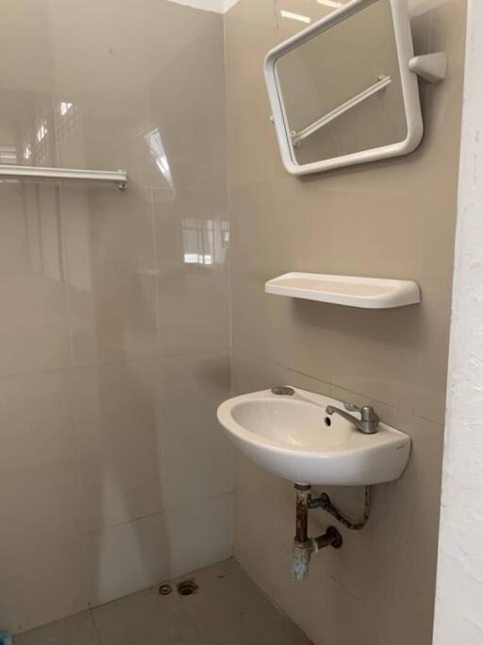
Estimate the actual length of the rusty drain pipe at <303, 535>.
around 0.7 feet

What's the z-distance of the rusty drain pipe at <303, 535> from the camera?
around 5.6 feet

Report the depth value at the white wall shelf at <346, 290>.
around 5.2 feet

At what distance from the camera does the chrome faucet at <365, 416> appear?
around 5.2 feet

